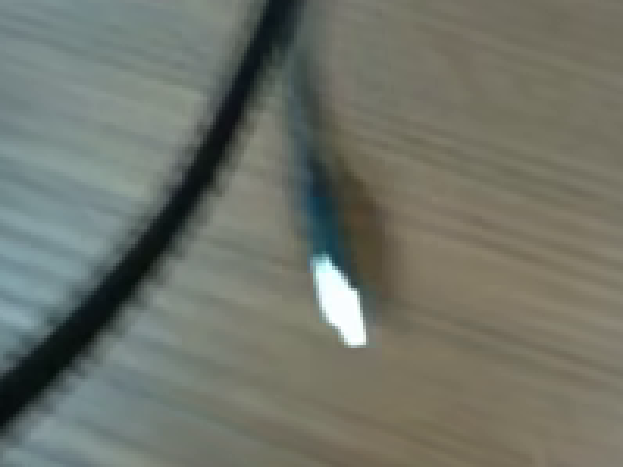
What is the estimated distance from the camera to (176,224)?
0.750 feet

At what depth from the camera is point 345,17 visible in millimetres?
202

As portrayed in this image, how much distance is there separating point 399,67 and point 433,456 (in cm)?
9.1

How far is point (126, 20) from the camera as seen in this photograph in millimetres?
212

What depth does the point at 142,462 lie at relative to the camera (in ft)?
0.844

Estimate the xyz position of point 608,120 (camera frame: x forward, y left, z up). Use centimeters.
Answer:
(19.8, -5.7, 2.2)

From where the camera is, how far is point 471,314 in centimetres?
22.1

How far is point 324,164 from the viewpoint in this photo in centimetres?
21.5

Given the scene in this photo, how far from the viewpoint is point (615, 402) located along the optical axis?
0.725ft

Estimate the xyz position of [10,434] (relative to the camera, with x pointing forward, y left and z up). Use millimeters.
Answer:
(263, 78, -51)

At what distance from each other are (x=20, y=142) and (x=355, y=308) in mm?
85

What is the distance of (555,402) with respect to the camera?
224mm

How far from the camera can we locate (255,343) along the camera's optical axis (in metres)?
0.236

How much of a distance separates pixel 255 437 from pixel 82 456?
0.156ft

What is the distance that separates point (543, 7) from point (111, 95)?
93mm

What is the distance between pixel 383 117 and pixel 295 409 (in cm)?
7.4

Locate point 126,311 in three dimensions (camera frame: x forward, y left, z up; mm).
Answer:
(241, 44, -18)

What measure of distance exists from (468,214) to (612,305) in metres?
0.035
